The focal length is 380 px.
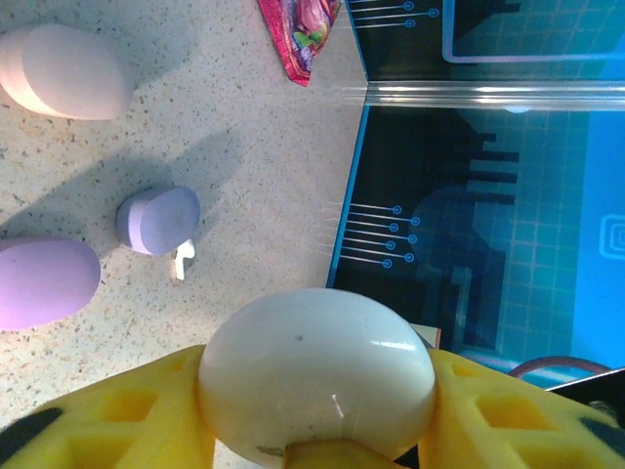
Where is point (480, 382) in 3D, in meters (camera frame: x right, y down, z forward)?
(0.031, 0.028, 0.070)

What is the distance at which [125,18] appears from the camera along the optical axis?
0.227 meters

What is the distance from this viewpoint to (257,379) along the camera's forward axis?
0.067m

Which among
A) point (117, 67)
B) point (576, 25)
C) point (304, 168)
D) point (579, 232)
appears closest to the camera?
point (117, 67)

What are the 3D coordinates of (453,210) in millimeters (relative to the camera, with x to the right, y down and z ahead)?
(270, -45, 726)

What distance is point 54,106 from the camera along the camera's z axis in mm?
173

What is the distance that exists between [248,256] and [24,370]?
0.229 m

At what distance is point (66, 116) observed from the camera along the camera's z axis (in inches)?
7.24

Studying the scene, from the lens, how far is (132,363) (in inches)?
10.61

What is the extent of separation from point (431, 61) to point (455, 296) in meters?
0.445

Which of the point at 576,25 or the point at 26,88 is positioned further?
the point at 576,25

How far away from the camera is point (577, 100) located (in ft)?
2.278

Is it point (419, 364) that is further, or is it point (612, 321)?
point (612, 321)

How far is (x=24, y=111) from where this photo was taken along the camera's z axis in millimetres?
182

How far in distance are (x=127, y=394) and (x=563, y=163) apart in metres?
0.808

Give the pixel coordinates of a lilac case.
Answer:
[158, 220]

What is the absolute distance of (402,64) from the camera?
749 mm

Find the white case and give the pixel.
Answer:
(317,376)

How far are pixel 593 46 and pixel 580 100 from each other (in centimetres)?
10.7
